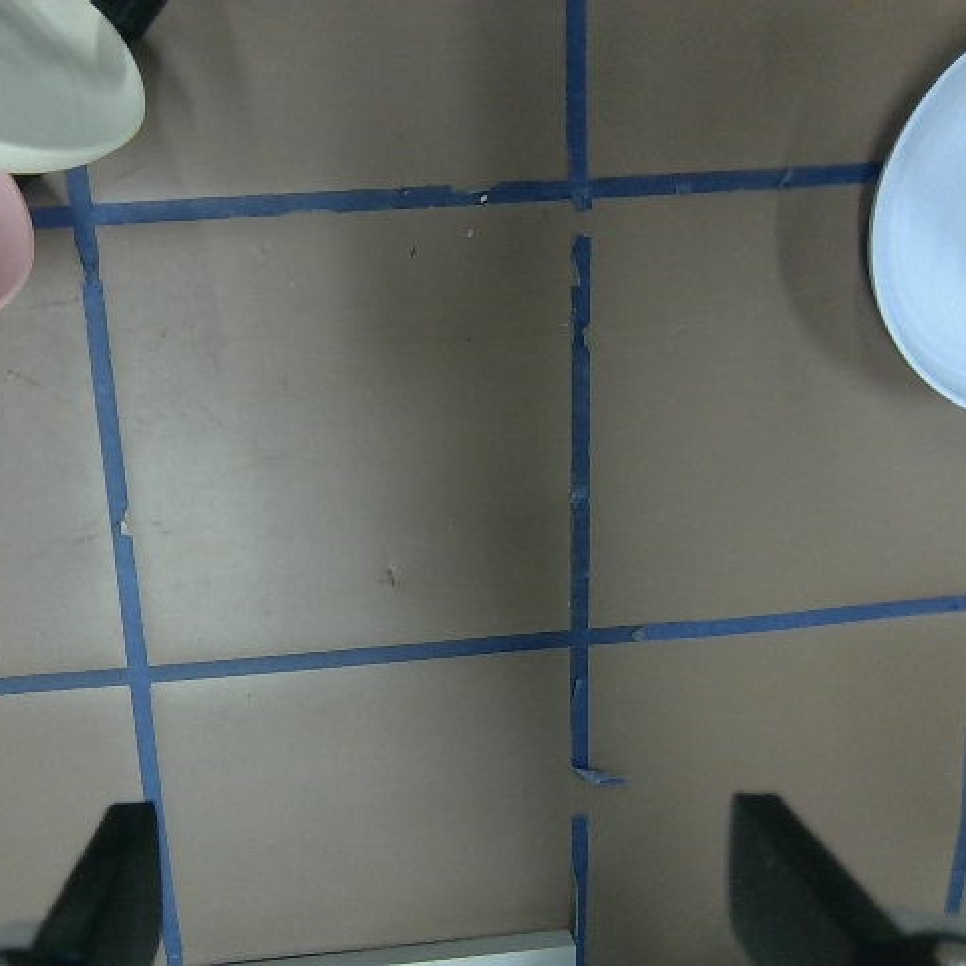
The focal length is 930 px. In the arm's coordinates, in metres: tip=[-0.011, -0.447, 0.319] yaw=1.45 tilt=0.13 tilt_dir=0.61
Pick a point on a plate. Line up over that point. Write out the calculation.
Plate: pixel (3, 85)
Spot straight below the gripper: (335, 467)
Gap right in the picture: about -0.125 m
Gap up in the picture: about 0.168 m
Picture right, in the arm's axes = (cos(yaw), sin(yaw)) = (cos(1.45), sin(1.45)) = (0.121, 0.993)
Picture up, in the arm's axes = (-sin(yaw), cos(yaw)) = (-0.993, 0.121)
Move = gap right * picture right + gap up * picture up = -0.125 * (0.121, 0.993) + 0.168 * (-0.993, 0.121) = (-0.182, -0.104) m
Goal = tip + move = (-0.011, -0.447) + (-0.182, -0.104) = (-0.193, -0.551) m
Distance to move = sqrt((-0.182)^2 + (-0.104)^2) = 0.210 m
Lined up before the move (within 0.02 m)? 0.210 >= 0.02, so no
